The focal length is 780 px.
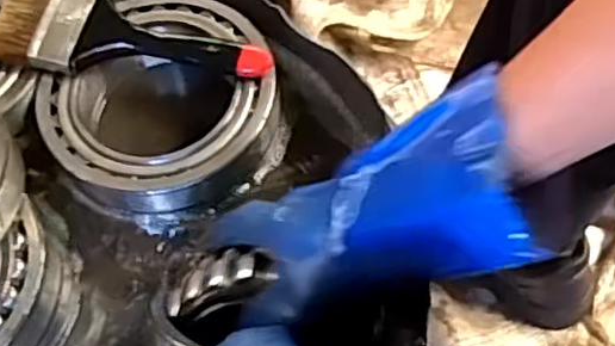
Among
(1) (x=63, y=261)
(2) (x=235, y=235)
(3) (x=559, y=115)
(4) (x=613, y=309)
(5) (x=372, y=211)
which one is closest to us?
(3) (x=559, y=115)

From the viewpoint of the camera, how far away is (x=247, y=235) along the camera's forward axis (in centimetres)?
47.1

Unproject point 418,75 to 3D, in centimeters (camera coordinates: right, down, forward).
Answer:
(13.2, -11.5, 92.1)

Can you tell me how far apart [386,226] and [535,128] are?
8.7 centimetres

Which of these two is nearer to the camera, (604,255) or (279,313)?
(279,313)

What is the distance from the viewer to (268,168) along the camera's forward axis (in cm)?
55.7

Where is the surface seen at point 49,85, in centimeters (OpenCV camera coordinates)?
(-18.2, -6.1, 55.9)

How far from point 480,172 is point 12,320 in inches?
11.24

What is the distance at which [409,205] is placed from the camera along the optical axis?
38.2 centimetres

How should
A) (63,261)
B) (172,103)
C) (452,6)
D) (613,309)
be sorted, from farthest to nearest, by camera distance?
(452,6)
(613,309)
(172,103)
(63,261)

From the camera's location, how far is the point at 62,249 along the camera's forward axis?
53.2 cm

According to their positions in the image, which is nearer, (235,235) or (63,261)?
(235,235)

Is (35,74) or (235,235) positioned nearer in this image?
(235,235)

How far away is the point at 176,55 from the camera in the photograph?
0.54 meters

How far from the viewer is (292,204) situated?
452 mm

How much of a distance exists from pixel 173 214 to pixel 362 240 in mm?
182

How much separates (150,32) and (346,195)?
22.8 cm

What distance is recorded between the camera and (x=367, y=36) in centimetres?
90.0

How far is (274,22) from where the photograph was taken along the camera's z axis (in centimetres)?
56.5

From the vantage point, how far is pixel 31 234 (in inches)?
19.25

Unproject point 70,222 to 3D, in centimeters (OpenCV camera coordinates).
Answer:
(-16.4, 3.5, 54.5)

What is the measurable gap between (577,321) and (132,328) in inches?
19.74

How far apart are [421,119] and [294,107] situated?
0.663 feet
